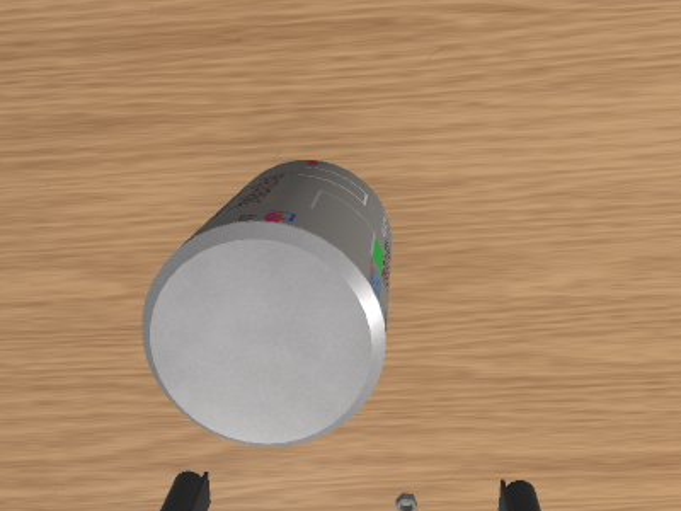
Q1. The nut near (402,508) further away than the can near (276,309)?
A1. yes

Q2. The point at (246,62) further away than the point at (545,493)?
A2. no

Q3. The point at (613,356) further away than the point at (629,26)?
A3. yes

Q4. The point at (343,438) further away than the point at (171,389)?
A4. yes

